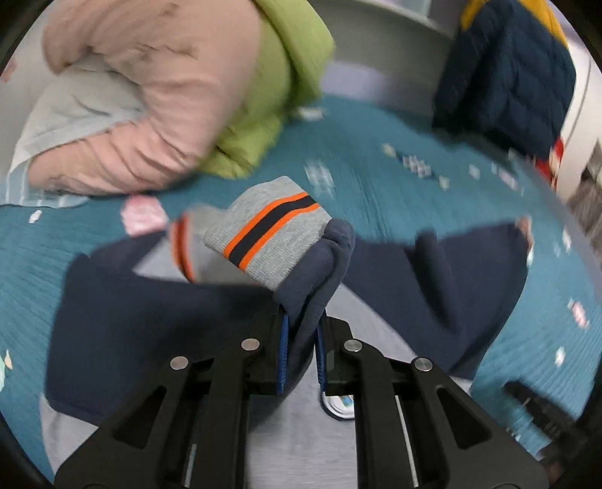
**Give the depth of pixel (270, 113) relative to the camera. Answer in centimetres.**
33.2

**How far is pixel (128, 141) located from pixel (246, 143)? Answer in centimetres.**
17.8

**what is distance of pixel (431, 102) to the camera
Answer in centimetres.**
71.7

**I'd like the distance from the camera to pixel (310, 276). Answer in centimetres.**
10.1

**Tell me the distance between pixel (431, 102) and pixel (270, 113). Answer in centimetres.**
79.3

**From this vantage point, how far off is pixel (224, 243)? Answer in centimetres.**
11.4

